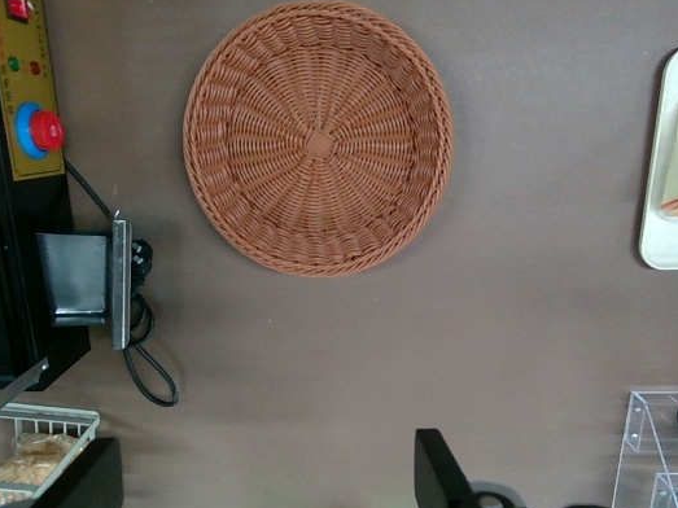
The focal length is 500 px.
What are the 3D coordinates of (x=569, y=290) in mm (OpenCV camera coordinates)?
(298, 48, 644)

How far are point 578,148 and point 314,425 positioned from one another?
1.628 feet

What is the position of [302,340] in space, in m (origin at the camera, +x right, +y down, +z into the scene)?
(-0.048, 0.114, 0.663)

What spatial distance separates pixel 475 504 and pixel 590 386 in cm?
66.3

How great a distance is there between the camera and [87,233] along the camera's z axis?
564mm

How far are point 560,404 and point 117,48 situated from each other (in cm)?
72.0

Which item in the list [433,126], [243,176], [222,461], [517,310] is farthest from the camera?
[222,461]

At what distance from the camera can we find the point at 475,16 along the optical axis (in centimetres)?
56.8

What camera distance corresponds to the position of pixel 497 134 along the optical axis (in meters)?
0.60

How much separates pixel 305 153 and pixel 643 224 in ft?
1.40

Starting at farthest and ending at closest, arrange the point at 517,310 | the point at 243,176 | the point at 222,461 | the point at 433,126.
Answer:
the point at 222,461 > the point at 517,310 > the point at 243,176 > the point at 433,126

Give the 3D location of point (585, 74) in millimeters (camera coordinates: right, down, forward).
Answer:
(286, -208, 582)

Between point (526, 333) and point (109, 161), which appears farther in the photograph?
point (526, 333)

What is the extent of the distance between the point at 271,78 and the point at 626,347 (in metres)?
0.57

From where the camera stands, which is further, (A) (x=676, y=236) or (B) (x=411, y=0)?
(A) (x=676, y=236)

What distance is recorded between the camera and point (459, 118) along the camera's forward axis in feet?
1.95

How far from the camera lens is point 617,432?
69.1 centimetres

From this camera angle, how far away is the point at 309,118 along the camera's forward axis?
581mm

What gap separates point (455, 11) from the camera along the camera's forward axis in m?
0.57

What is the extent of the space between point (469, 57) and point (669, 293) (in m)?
0.40

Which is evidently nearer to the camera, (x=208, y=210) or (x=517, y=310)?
(x=208, y=210)

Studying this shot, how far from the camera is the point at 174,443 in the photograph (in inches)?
27.66

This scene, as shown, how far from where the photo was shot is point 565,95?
588 mm
